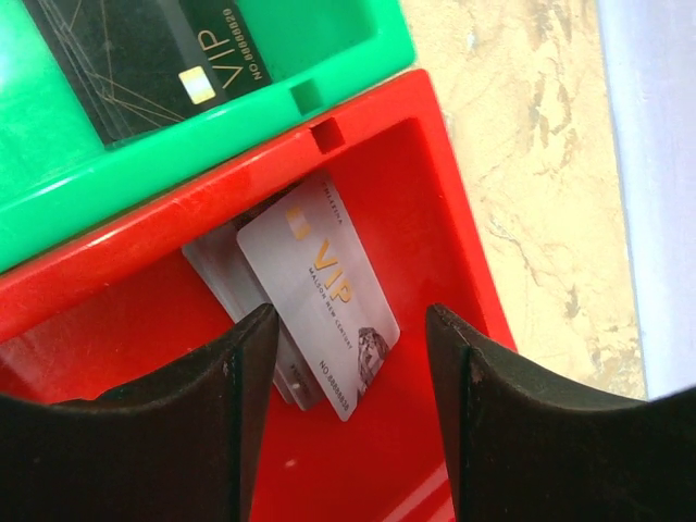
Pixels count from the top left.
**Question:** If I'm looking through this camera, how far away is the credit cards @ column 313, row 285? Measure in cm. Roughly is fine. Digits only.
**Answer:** 16

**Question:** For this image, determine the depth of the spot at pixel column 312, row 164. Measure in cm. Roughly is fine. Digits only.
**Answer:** 10

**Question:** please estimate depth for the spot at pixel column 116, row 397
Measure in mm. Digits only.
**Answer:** 69

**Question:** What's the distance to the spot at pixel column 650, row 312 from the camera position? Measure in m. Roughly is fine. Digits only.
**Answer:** 0.34

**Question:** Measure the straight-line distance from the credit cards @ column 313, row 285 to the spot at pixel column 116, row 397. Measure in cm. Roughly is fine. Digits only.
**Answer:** 10

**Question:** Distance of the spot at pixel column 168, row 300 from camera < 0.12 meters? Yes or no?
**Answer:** no

